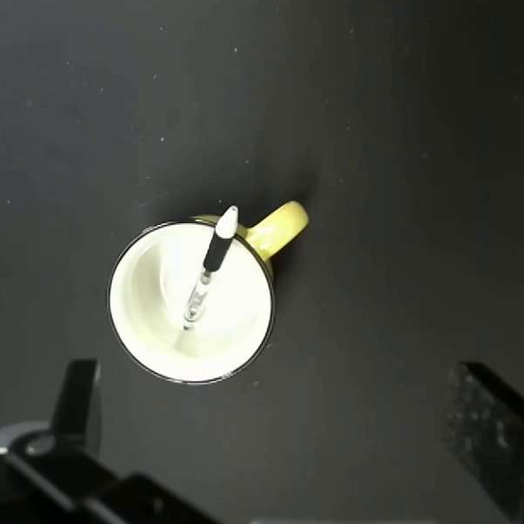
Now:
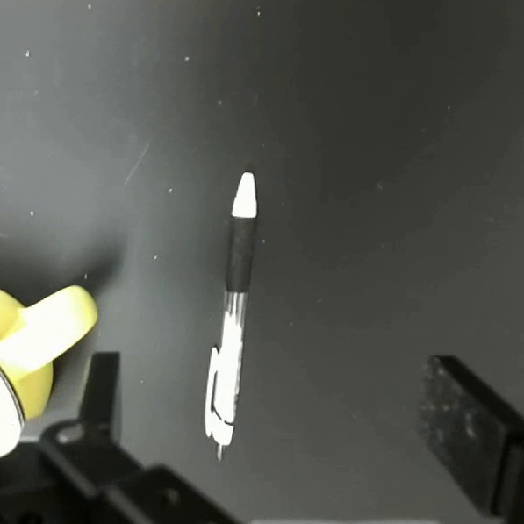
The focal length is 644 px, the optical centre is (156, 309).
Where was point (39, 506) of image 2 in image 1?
on the gripper
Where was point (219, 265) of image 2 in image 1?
[390, 180]
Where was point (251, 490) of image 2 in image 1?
[434, 356]
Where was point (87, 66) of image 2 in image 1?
[278, 50]
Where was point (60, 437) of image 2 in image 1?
on the gripper
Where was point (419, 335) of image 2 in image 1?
out of view
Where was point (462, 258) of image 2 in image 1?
out of view
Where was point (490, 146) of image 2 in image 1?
out of view
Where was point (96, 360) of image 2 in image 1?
on the gripper
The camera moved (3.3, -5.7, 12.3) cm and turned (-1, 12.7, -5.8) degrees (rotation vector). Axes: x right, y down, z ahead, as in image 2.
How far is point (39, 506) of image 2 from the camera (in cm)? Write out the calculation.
Match in image 1: it moves with the camera, so can't triangulate
Estimated depth ≈ 11.3 cm
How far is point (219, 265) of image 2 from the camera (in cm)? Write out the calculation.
Match in image 1: (390, 180)
Lens distortion: small
Corrected for the turn = (390, 180) rotated by (1, -12.7, 5.8) degrees = (250, 192)
Parallax in y = 192 - 265 = -73 px
Pixels from centre = 192 - 309 = -117 px
Depth = (focal length × move down - pixels from centre × move ahead) / parallax = (644 × (-5.7) - (-117) × 12.3) / (-73) = (-3670.8 - (-1439.1)) / (-73) = -2231.7 / (-73) = 30.6 cm
